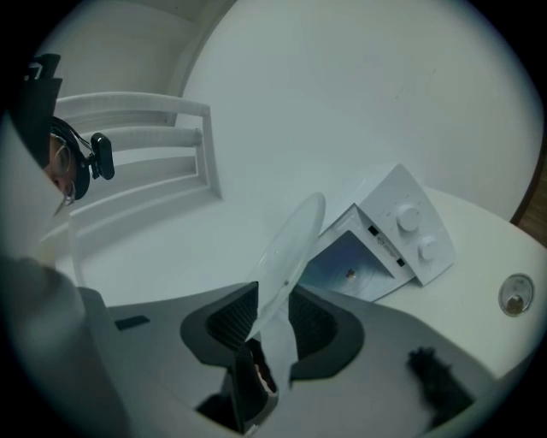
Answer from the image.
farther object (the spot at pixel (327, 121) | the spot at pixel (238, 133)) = the spot at pixel (238, 133)
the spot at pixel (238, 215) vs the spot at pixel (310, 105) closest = the spot at pixel (310, 105)
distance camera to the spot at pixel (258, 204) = 30 inches
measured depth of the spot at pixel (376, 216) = 7 inches
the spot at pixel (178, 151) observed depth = 31 inches
